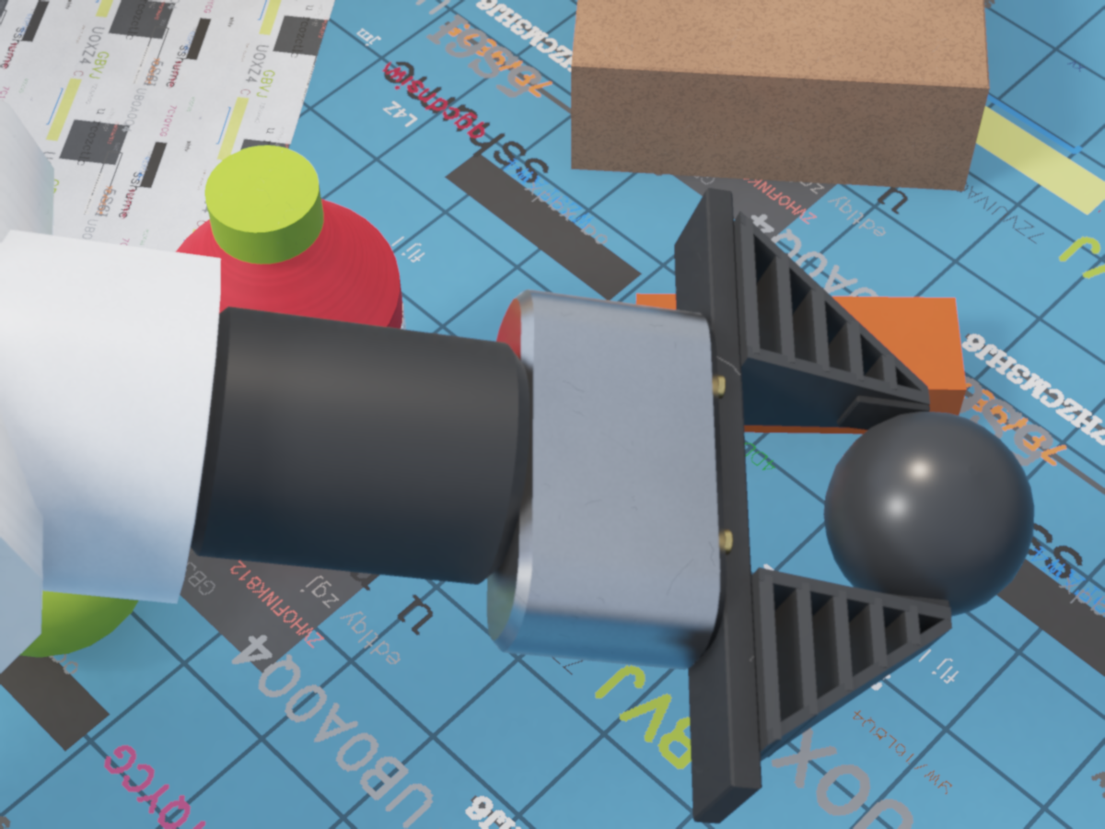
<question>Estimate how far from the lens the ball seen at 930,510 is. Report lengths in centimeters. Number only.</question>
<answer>39.1</answer>
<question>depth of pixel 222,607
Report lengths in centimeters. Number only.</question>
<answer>60.7</answer>
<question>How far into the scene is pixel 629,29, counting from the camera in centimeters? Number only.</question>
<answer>67.2</answer>
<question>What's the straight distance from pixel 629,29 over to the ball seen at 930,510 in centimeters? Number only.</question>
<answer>32.2</answer>
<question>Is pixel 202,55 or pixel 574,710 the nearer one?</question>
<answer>pixel 574,710</answer>
